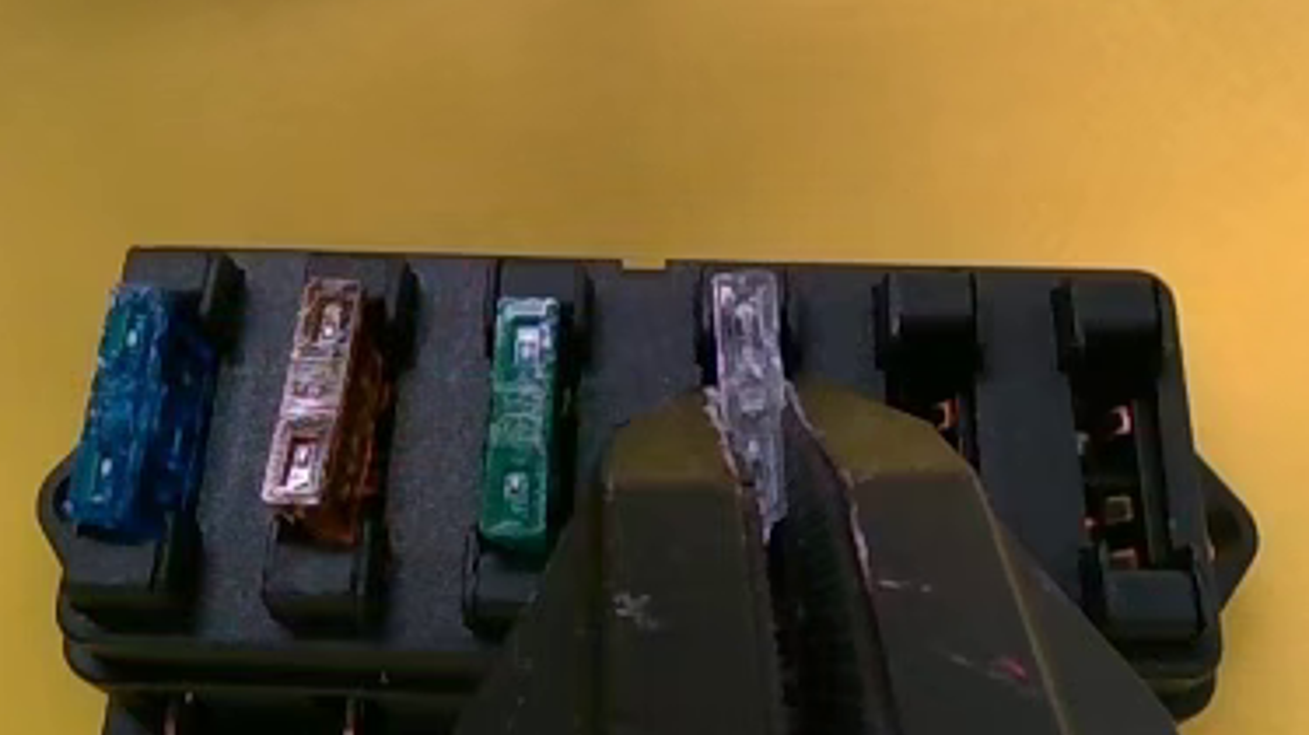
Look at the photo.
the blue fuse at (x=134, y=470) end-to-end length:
2.1 centimetres.
